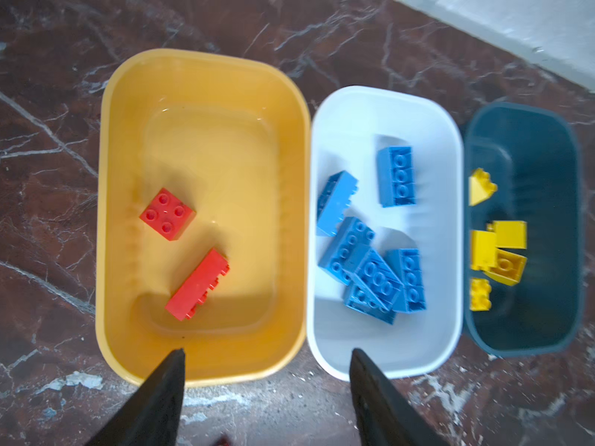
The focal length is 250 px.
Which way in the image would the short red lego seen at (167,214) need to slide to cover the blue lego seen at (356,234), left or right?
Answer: Right.
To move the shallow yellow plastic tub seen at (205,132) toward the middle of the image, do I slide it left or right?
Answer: Right.
